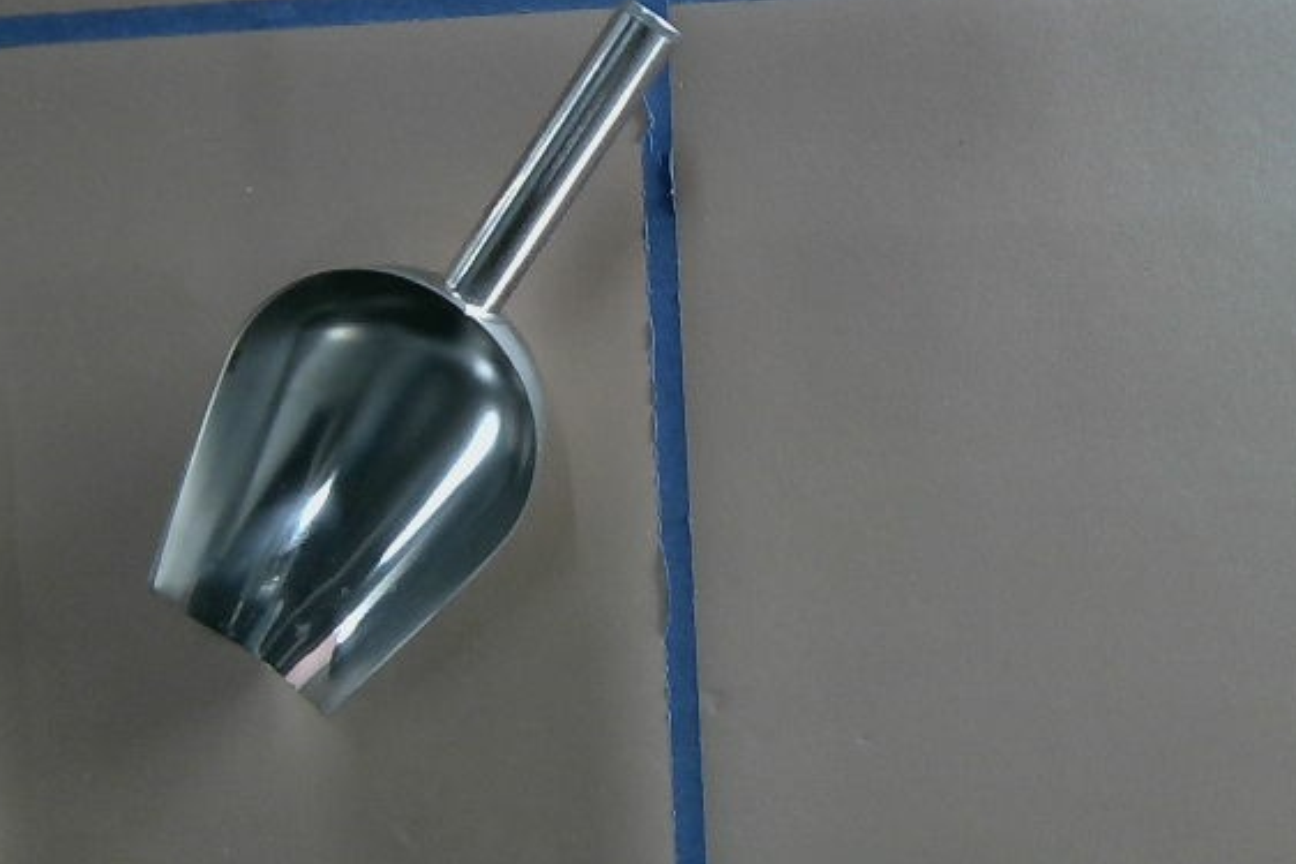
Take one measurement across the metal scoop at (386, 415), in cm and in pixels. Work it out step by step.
True size: about 22.7 cm
Edges: (229, 638), (667, 21)
Size in the image = sqrt((667 - 229)^2 + (638 - 21)^2) = 757 px
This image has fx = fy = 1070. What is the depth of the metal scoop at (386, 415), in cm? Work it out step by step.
Distance from the camera = focal length * true size / size in the image = 1070 * 22.7 / 757 = 32.1 cm
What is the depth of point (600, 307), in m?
0.343
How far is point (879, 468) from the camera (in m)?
0.341
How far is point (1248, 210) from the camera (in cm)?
33.3
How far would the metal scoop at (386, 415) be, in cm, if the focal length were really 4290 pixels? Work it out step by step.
Distance from the camera = focal length * true size / size in the image = 4290 * 22.7 / 757 = 128.6 cm
